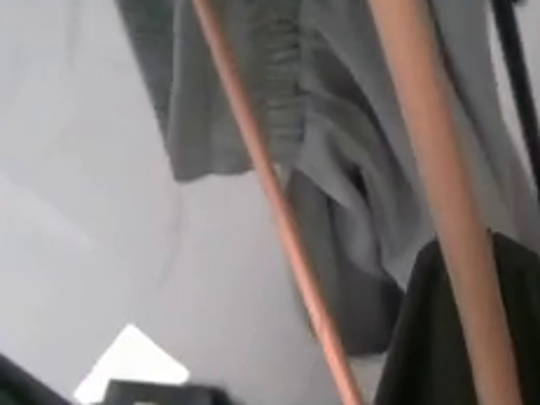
**Check whether pixel (146, 193) lies at a greater depth than pixel (225, 375). (yes/no)**
Yes.

**Check whether pixel (33, 165) lies at a greater depth than pixel (527, 94). (yes/no)**
Yes.

**Give me the depth of pixel (241, 270).**
~1.31 m.

**Estimate, in the real 3D scene, the distance from pixel (241, 270) to pixel (33, 165).**
~0.52 m.

